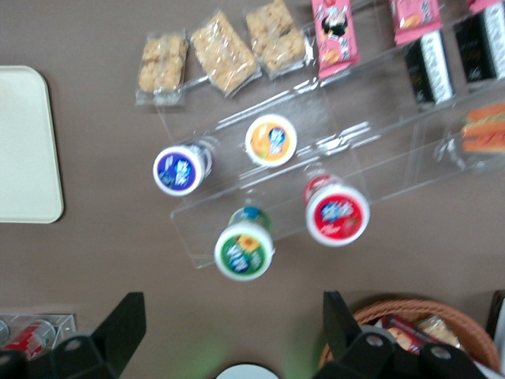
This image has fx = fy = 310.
If the red-lidded canister near (337, 215) stays put, which way does the green gum near (245, 250) go to reach it, right or left?

right

The gripper should line up with the red-lidded canister near (337, 215). Does that mean moving down or up in the image?

up

